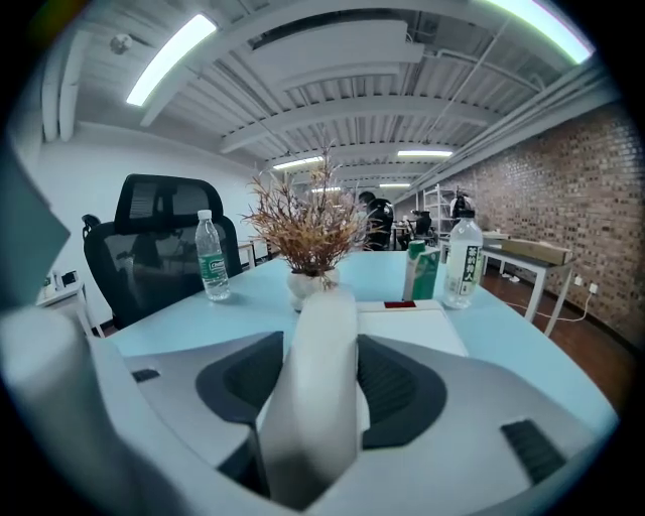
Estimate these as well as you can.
(1) What depth would a depth sensor at the camera report for the surface at (370, 320)? Use inches.
Solution: 6.3 in.
(2) Find the green carton. Give the pixel, then the depth in inches. Answer N/A if you can't see it.
Solution: (423, 272), 9.5 in
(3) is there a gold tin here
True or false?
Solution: False.
(4) Of the surface at (293, 325) and the surface at (299, 167), which has the smaller depth?
Solution: The surface at (293, 325).
